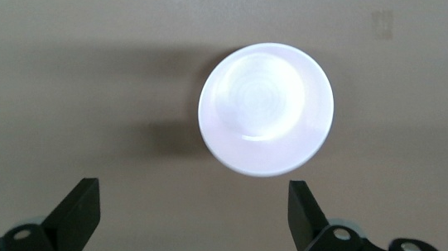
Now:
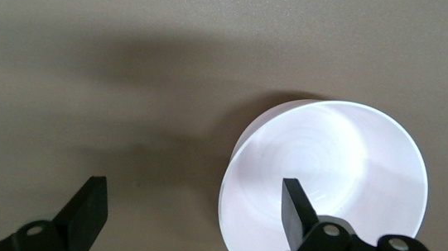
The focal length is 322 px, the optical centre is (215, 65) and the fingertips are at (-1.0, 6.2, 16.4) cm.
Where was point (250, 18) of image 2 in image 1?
[207, 1]
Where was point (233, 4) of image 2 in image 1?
out of view
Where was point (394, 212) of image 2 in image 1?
[317, 123]
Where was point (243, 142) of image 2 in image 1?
[213, 89]
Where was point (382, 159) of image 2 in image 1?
[310, 87]
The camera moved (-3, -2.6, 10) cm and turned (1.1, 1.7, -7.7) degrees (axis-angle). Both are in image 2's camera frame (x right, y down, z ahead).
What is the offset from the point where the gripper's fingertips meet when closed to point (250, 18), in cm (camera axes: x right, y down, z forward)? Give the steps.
Match in image 1: (207, 1)
Lens distortion: small
Corrected for the turn = (207, 1) rotated by (-1.1, -1.7, 7.7) degrees = (206, 6)
Parallax in x = 206 − 250 = -44 px
Pixels from centre = 206 − 215 = -9 px
Depth = (focal length × move right − pixels from centre × move ahead) / parallax = (322 × (-3) − (-9) × 10) / (-44) = (-966 − (-90)) / (-44) = -876 / (-44) = 19.9 cm
Right of the camera = (x − centre x) × depth / focal length = (250 − 215) × 19.9 / 322 = 2.2 cm
Down from the camera = (y − centre y) × depth / focal length = (18 − 65) × 19.9 / 322 = -2.9 cm
Offset = (right, down, depth) − fingertips = (2.2, -2.9, 19.9) − (-1.0, 6.2, 16.4) = (3.2, -9.1, 3.5) cm
Would closing now pinch that exact spot? no
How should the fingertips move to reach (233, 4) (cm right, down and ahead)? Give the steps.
Match in image 1: out of view, so can't triangulate
Estimated depth ≈ 19.8 cm
Right of the camera = (x − centre x) × depth / focal length = (233 − 215) × 19.8 / 322 = 1.1 cm
Down from the camera = (y − centre y) × depth / focal length = (4 − 65) × 19.8 / 322 = -3.8 cm
Offset = (right, down, depth) − fingertips = (1.1, -3.8, 19.8) − (-1.0, 6.2, 16.4) = (2.1, -10.0, 3.4) cm
Would closing now pinch that exact spot? no
